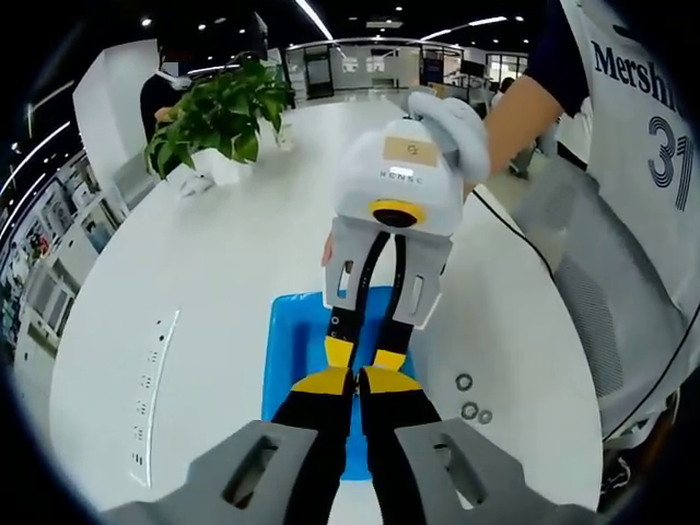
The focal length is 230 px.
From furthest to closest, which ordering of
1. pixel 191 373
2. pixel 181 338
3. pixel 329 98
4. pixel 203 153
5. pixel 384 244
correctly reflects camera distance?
1. pixel 329 98
2. pixel 203 153
3. pixel 181 338
4. pixel 191 373
5. pixel 384 244

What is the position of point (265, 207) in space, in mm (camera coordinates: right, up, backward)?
(-180, 114, -436)

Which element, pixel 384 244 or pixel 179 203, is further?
pixel 179 203

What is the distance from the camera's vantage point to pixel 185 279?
1.035ft

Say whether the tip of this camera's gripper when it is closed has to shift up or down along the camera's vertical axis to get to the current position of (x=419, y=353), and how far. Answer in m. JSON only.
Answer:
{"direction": "down", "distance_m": 0.036}

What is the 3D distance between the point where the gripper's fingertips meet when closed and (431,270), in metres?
0.08

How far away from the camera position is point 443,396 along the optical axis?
187 mm

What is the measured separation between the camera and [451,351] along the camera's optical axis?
218 millimetres

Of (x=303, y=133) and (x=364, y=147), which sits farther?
(x=303, y=133)

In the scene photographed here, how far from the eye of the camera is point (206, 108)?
338mm

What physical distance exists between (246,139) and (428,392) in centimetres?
56.5

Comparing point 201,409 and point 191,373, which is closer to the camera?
point 201,409

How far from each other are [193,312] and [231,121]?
0.40m

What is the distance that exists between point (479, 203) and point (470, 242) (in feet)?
0.42

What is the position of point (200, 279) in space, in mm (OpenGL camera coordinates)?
(-247, -26, -313)

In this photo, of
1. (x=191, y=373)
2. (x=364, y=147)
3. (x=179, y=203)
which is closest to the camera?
(x=364, y=147)

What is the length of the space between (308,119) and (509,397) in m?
1.29

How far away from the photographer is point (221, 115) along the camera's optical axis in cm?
35.4

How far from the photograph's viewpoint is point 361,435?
0.17m

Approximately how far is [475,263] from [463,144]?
0.799ft

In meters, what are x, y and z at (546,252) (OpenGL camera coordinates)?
(0.345, 0.020, -0.306)

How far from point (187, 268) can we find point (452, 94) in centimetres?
541.0

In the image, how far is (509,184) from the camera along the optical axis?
1860 mm

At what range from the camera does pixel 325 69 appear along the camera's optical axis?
14.986 ft

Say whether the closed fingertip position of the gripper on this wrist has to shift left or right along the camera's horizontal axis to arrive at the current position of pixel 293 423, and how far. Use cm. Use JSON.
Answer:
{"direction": "left", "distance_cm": 2.3}

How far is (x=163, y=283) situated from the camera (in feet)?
1.02

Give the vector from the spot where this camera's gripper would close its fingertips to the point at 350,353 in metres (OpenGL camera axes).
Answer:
(-0.006, -0.005, -0.039)
